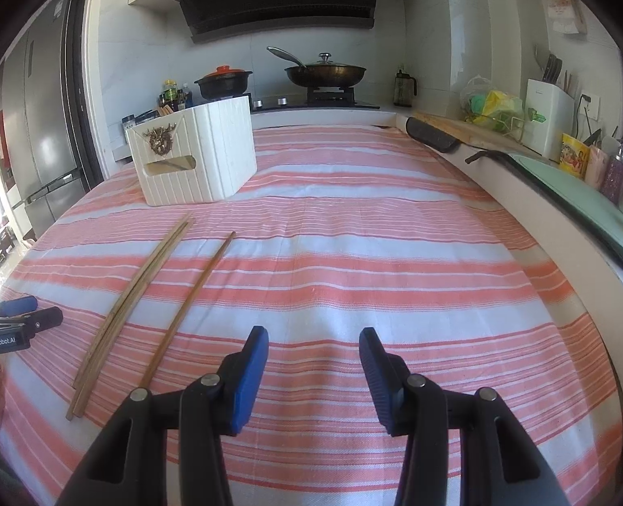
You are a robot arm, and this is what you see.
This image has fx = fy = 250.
[INFO] the cream ribbed utensil holder at (194, 156) camera depth (centimeters): 25.7
[INFO] the spot at pixel (450, 308) camera depth (centimeters): 15.2
[INFO] the red-lidded pot at (223, 80) camera depth (centimeters): 77.0
[INFO] the lidded pan at (325, 72) camera depth (centimeters): 72.4
[INFO] the spot at pixel (409, 256) camera depth (centimeters): 19.7
[INFO] the spot at pixel (370, 325) camera depth (centimeters): 14.7
[INFO] the single chopstick at (189, 301) distance from lens (centimeters): 16.7
[INFO] distance between the red-lidded pot at (223, 80) and the cream ribbed utensil holder at (194, 156) (centimeters): 79.8
